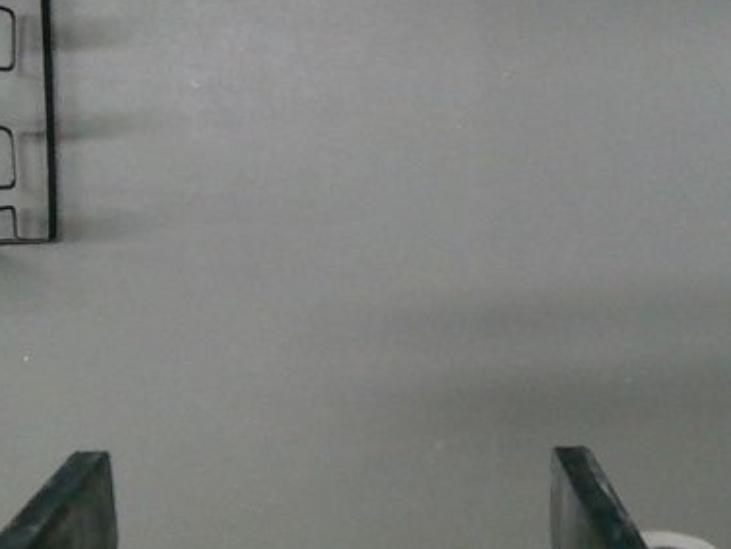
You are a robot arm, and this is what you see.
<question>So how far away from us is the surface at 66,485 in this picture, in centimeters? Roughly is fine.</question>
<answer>about 14 centimeters</answer>
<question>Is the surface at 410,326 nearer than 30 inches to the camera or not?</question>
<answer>yes</answer>
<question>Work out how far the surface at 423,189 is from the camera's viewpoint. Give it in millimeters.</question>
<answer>about 568 millimeters</answer>
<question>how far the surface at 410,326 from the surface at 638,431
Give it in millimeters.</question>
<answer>about 201 millimeters</answer>
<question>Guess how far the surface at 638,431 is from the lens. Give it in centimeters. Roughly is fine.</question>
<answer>about 60 centimeters</answer>
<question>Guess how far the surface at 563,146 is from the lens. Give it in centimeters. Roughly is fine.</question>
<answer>about 56 centimeters</answer>
